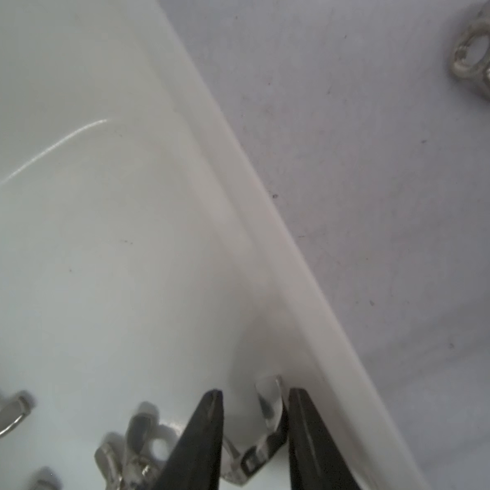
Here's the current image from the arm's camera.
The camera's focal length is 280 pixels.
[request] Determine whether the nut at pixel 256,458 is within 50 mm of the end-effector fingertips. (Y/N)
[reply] Y
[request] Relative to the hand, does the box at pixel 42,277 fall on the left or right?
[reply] left
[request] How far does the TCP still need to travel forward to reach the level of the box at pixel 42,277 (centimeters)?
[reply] 3.4
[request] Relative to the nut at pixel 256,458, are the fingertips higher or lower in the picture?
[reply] higher
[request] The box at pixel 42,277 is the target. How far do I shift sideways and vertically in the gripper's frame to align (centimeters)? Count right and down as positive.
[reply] [-9.1, -2.6]
